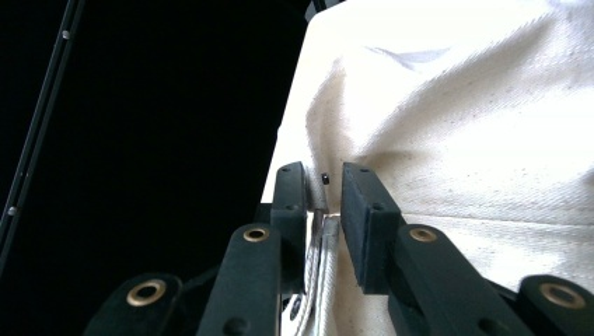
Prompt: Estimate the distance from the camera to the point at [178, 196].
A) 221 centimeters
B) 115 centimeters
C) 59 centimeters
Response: B

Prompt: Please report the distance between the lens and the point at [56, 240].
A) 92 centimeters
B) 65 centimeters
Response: A

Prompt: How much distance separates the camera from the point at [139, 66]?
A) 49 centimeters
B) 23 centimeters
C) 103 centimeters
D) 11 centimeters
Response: C

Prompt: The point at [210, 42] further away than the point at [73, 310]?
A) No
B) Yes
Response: B

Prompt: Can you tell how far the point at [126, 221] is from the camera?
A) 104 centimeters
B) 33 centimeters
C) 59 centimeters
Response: A

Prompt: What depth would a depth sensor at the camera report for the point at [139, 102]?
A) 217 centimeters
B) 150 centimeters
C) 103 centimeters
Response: C

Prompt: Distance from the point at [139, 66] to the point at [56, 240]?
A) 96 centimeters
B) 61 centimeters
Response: B

